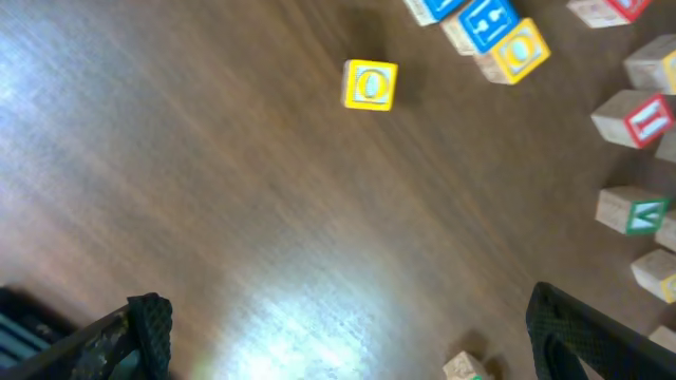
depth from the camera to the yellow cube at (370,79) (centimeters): 21.9
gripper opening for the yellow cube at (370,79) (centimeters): 3.3
